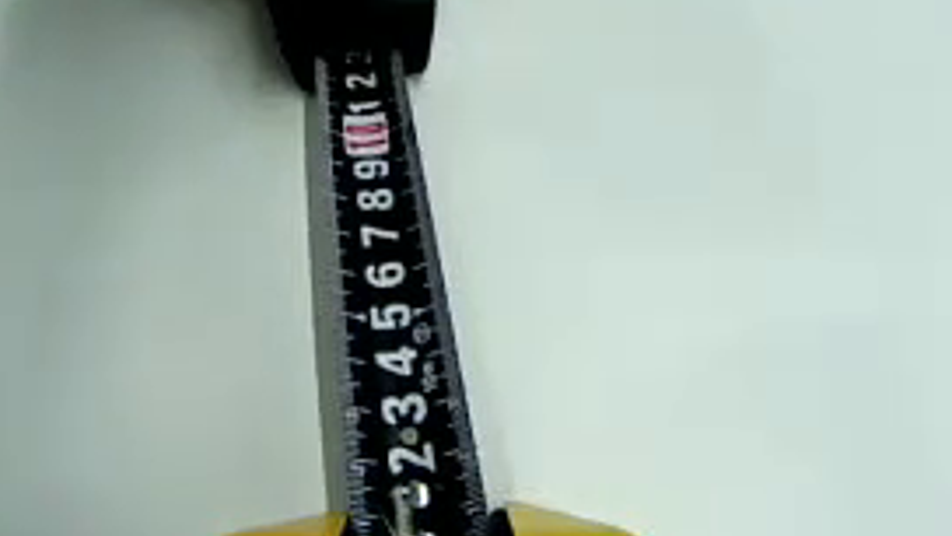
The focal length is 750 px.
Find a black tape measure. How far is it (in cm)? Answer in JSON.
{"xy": [418, 506], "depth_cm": 11.7}
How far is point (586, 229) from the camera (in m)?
0.169
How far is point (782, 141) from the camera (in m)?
0.184
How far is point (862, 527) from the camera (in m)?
0.115
